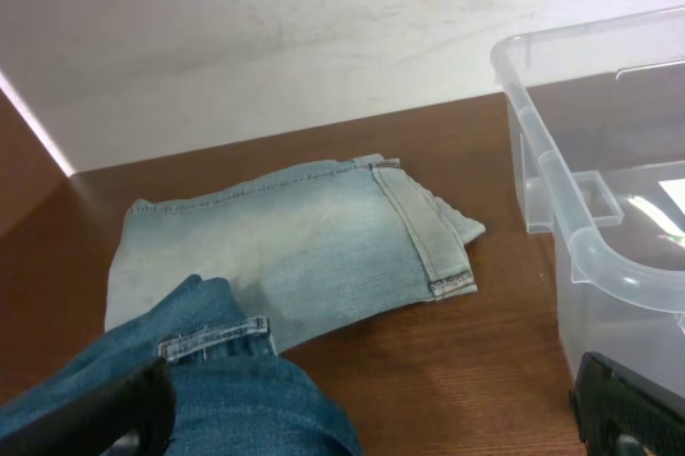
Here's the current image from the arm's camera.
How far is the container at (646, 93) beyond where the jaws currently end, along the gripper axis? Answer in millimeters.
274 millimeters

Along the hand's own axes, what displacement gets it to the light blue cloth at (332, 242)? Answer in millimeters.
Left 38 millimeters, down 85 millimeters, forward 229 millimeters

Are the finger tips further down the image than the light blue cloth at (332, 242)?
Yep

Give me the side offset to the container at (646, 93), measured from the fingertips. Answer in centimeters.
Right 21 centimeters

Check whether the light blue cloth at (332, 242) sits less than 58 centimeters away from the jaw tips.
Yep

